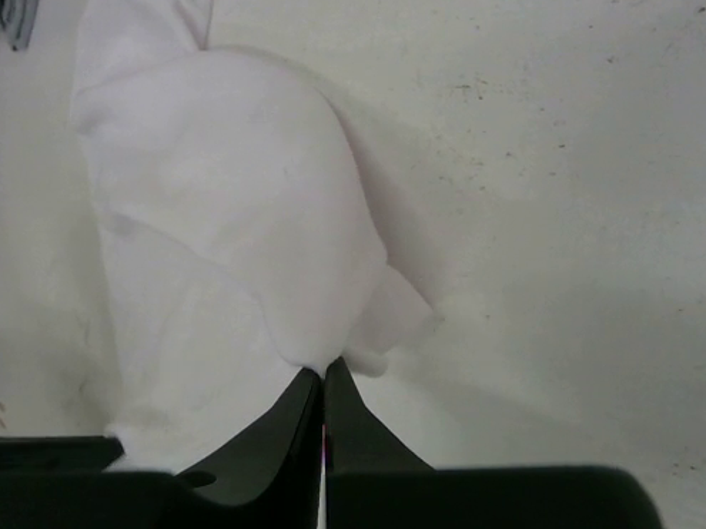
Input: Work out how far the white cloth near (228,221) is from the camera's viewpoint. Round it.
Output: The distance between the lens and the white cloth near (228,221) is 29 cm.
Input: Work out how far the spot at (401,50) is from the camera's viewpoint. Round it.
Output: The distance between the lens and the spot at (401,50) is 23 cm.
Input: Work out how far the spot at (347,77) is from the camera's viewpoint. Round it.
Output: The distance between the lens and the spot at (347,77) is 25 cm.
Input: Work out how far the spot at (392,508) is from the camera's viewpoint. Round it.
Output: The distance between the lens and the spot at (392,508) is 3 cm.
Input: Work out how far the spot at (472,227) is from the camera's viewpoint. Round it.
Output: The distance between the lens and the spot at (472,227) is 21 cm.
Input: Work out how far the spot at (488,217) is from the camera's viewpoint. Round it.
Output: The distance between the lens and the spot at (488,217) is 20 cm.
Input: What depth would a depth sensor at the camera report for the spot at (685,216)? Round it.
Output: Looking through the camera, the spot at (685,216) is about 16 cm away.
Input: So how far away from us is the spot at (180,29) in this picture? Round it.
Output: The depth at the spot at (180,29) is 33 cm.
